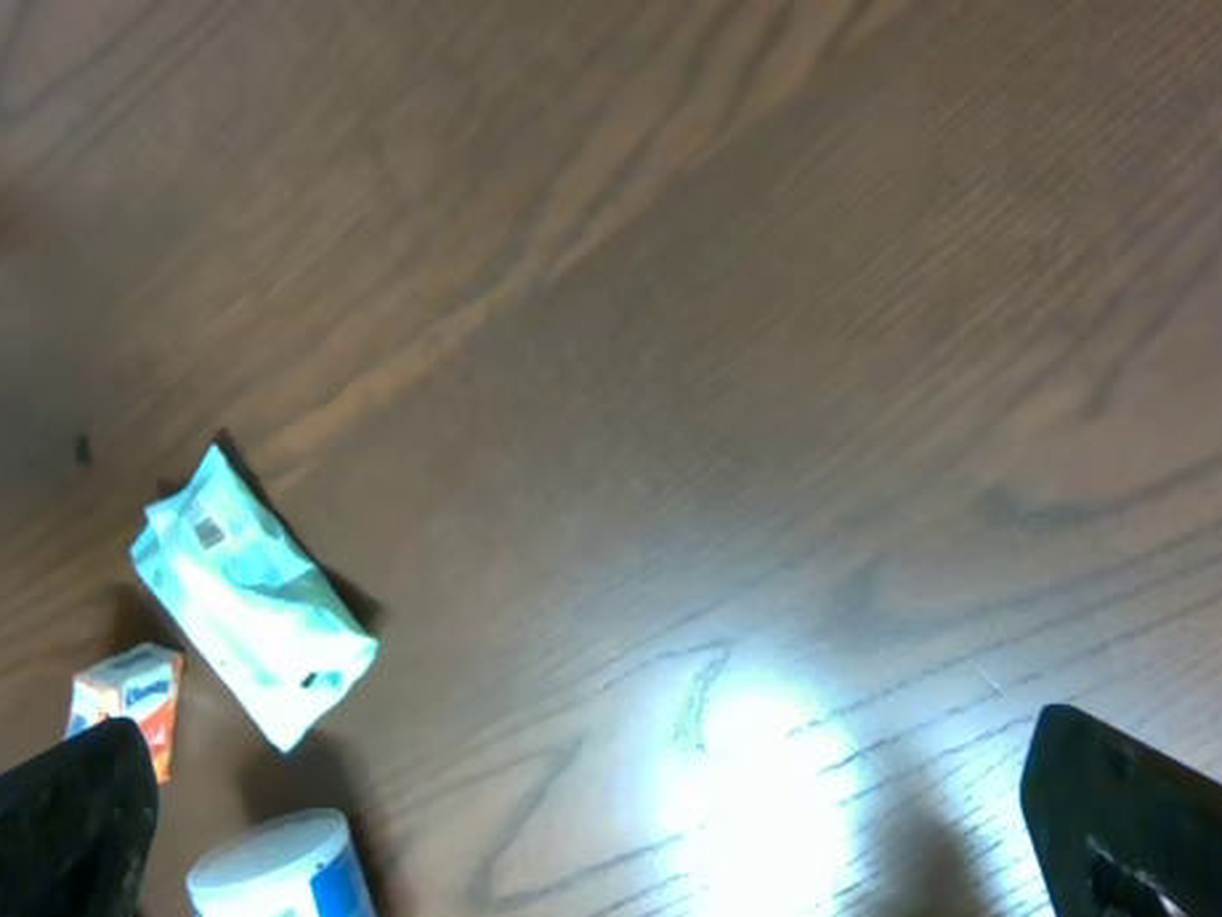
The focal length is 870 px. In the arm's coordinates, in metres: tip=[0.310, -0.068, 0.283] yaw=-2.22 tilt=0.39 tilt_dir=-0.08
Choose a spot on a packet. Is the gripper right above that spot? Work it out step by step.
Packet: pixel (243, 588)
Going straight down, the gripper lands at: (723, 489)
Gap right in the picture ≈ -0.223 m
Gap up in the picture ≈ -0.051 m
Picture right, in the arm's axes = (cos(yaw), sin(yaw)) = (cos(-2.22), sin(-2.22)) = (-0.605, -0.797)
Picture up, in the arm's axes = (-sin(yaw), cos(yaw)) = (0.797, -0.605)
Move = gap right * picture right + gap up * picture up = -0.223 * (-0.605, -0.797) + (-0.051) * (0.797, -0.605) = (0.094, 0.209) m
New position = tip + move = (0.310, -0.068) + (0.094, 0.209) = (0.404, 0.141) m
Distance to move = sqrt(0.094^2 + 0.209^2) = 0.229 m
Lined up (within 0.02 m)? 0.229 >= 0.02, so no
